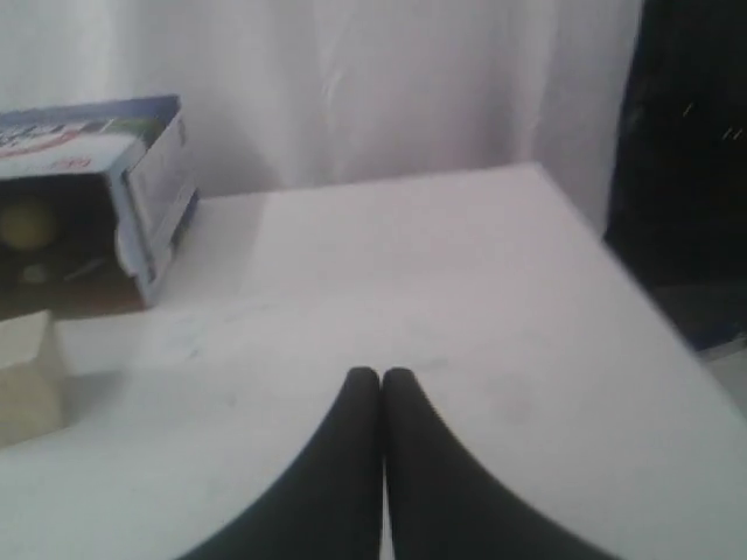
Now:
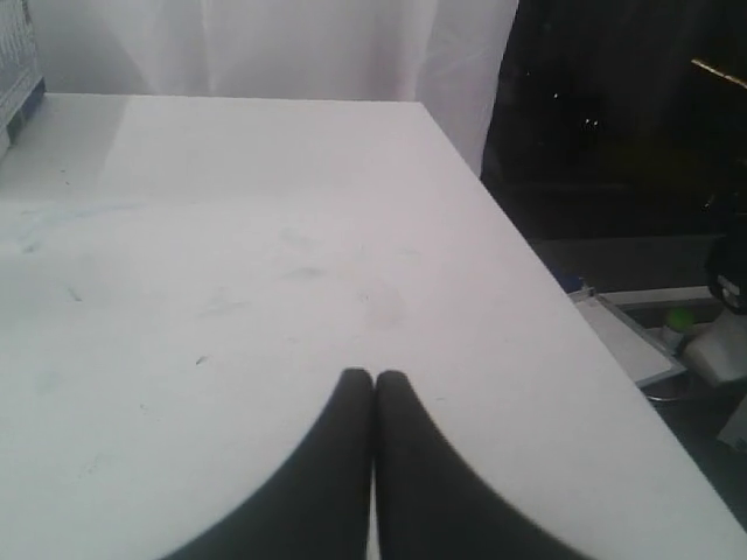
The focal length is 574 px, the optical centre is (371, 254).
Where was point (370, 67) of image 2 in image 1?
[483, 135]
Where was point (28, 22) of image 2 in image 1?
[184, 144]
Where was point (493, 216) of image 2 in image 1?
[627, 286]
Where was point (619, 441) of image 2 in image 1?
out of view
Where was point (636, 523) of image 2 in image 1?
out of view
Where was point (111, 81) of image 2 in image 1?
[250, 181]
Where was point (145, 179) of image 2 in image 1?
[285, 275]
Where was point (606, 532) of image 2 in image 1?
out of view
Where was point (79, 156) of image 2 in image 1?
[229, 259]
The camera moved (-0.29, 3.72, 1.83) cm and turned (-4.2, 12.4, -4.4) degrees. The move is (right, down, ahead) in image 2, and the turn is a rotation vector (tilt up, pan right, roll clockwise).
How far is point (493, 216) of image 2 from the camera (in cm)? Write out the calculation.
In image 1: (627, 286)
Lens distortion: small
Without the rotation = (627, 286) rotated by (4.2, -12.4, 4.4) degrees = (488, 257)
Parallax in y = 257 - 216 = 41 px
Pixels from centre = 257 - 254 = 3 px
Depth = (focal length × move down - pixels from centre × move ahead) / parallax = (574 × 3.72 - 3 × 1.83) / 41 = (2135.28 - 5.49) / 41 = 2129.79 / 41 = 51.9 cm
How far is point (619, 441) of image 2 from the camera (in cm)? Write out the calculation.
In image 1: out of view, so can't triangulate
Depth by eye ≈ 32.9 cm
